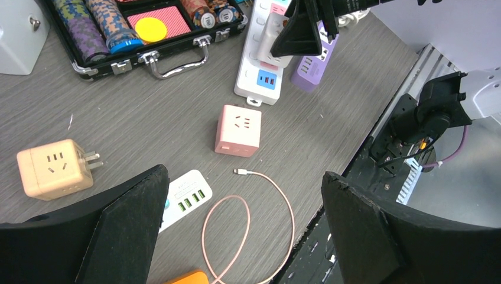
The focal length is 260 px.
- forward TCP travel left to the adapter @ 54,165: 9cm.
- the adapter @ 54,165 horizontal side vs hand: Left.
